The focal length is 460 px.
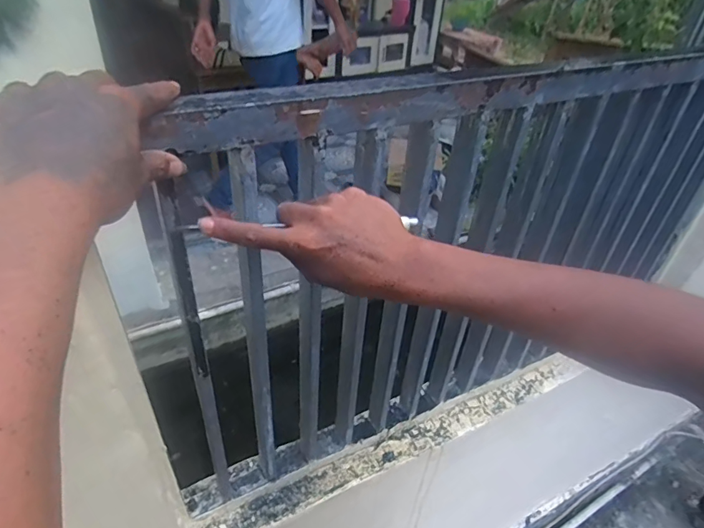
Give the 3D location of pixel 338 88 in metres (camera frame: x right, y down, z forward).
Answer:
(-0.013, -0.151, 0.416)

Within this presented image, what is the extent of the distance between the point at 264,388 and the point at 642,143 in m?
0.643

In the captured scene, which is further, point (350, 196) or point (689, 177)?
point (689, 177)

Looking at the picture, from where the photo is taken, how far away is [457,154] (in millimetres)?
536

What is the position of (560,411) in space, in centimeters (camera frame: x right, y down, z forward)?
(77.3, 55.5, 170.2)

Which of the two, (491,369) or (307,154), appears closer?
(307,154)

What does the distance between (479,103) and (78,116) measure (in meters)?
0.371

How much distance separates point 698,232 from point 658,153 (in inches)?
12.03

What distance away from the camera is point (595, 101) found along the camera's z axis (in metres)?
0.589

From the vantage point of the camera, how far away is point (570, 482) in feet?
5.608

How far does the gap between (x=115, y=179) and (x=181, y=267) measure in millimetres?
161

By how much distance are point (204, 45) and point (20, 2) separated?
1.021 m

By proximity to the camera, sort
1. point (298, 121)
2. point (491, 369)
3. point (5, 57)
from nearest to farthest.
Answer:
point (298, 121) → point (491, 369) → point (5, 57)

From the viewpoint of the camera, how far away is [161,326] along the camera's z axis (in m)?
1.677

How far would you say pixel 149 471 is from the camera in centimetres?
46.2

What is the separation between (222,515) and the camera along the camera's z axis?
65.9 cm

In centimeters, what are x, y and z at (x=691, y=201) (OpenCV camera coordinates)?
(62.7, -11.0, 88.3)

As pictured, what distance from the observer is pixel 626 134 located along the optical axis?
668 mm

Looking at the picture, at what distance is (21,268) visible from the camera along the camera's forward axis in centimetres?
19.2

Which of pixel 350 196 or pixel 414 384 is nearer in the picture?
pixel 350 196

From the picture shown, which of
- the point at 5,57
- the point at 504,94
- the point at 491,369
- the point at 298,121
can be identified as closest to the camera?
the point at 298,121

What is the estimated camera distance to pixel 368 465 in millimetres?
757

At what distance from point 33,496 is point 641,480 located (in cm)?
275.3
